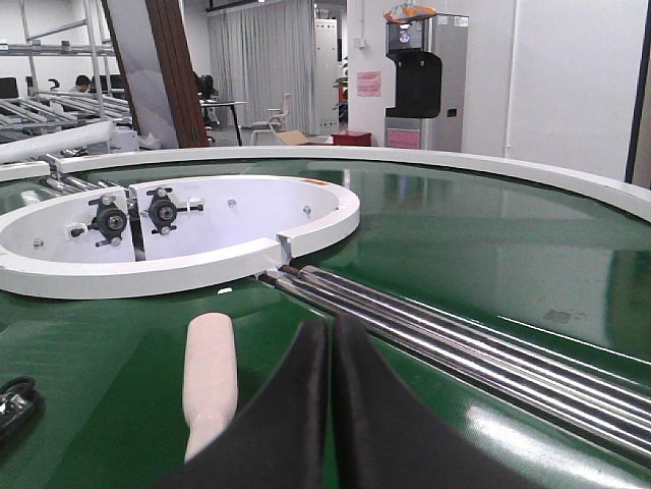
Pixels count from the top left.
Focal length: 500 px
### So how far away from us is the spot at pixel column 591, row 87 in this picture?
308.2 cm

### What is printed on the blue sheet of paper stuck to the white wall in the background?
The sheet is pink, not blue.

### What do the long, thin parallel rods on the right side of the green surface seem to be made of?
They seem to be made of shiny metal.

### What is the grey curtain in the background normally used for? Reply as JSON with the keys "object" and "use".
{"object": "curtain", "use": "blocking light or giving privacy"}

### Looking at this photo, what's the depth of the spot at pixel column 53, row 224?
92.9 cm

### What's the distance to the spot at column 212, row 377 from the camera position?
35.0 cm

